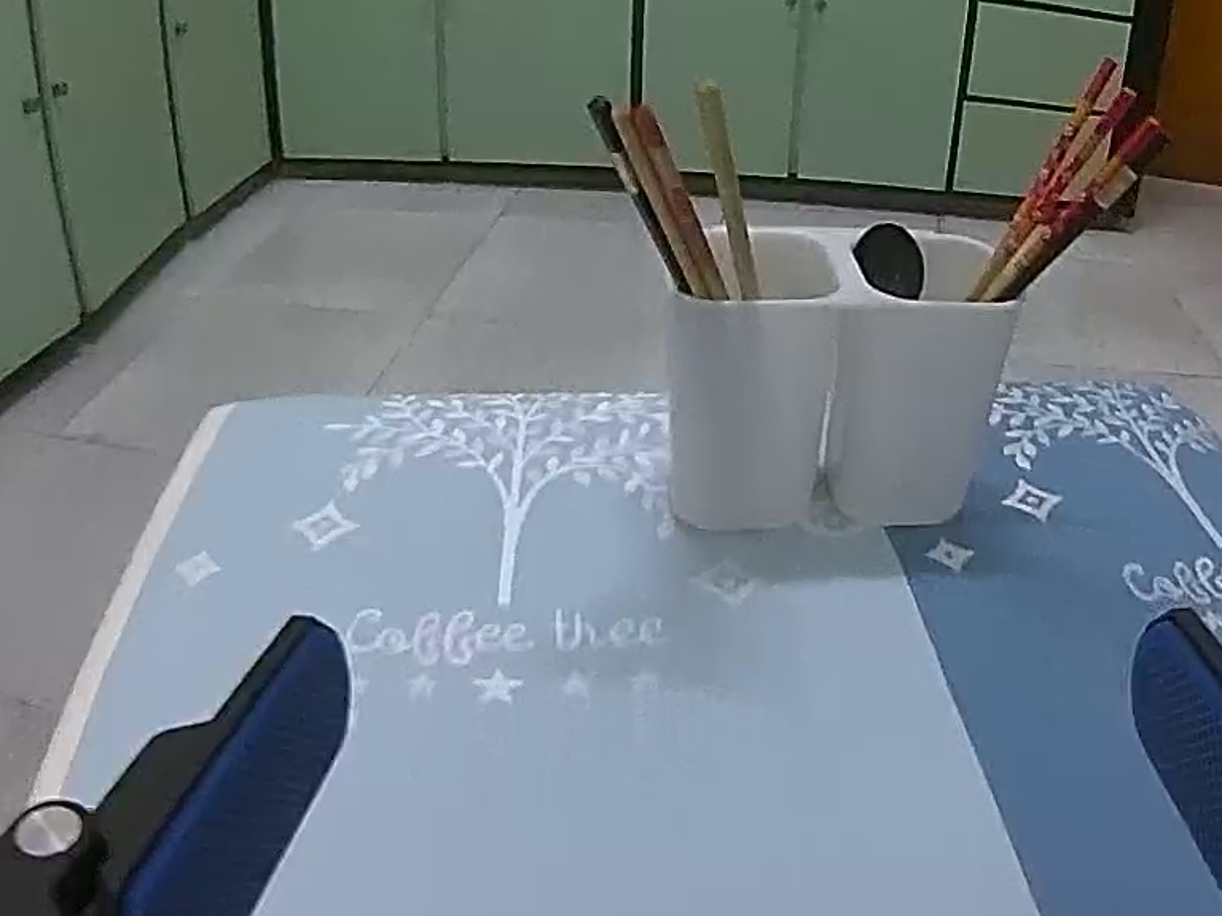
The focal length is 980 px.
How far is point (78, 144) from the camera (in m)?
1.437
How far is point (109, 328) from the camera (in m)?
1.571
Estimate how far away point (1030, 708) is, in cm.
35.5
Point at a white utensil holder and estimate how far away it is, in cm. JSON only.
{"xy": [752, 367], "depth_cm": 39.8}
